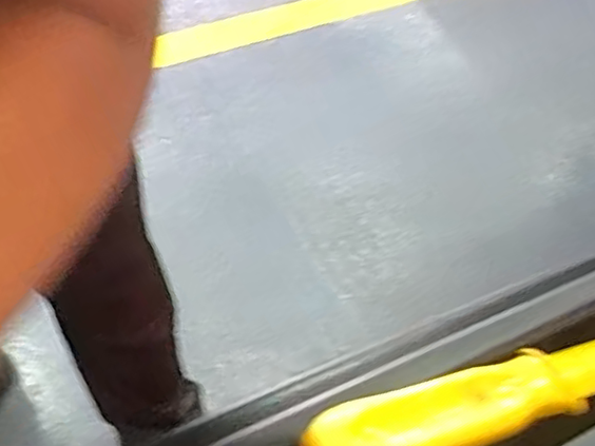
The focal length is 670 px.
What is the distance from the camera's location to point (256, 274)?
1172mm

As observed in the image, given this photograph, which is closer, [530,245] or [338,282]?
[338,282]

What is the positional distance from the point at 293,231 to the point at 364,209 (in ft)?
0.47

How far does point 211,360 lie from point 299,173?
17.86 inches

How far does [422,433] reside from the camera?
9.72 inches

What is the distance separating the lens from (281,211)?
50.18 inches

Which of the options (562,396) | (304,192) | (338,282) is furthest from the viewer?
(304,192)

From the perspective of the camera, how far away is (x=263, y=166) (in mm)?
1339

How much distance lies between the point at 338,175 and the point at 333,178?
0.02m

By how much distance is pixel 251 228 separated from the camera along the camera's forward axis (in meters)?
1.23

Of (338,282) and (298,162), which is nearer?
(338,282)

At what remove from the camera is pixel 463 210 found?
146.3 centimetres

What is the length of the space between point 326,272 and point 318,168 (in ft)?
0.90

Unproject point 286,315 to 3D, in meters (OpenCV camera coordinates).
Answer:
(-0.019, 0.159, 1.138)

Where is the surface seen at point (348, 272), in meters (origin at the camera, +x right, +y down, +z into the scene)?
(0.091, 0.088, 1.183)

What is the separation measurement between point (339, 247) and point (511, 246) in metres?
0.41

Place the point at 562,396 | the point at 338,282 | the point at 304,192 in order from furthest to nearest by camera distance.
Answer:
the point at 304,192 → the point at 338,282 → the point at 562,396

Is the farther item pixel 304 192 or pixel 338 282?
pixel 304 192

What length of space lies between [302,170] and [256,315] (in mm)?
355

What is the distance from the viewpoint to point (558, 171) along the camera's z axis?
4.408ft

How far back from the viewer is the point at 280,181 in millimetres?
1316

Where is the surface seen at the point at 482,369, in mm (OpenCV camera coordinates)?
(76, 60, 273)

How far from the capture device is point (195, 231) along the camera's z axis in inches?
46.85
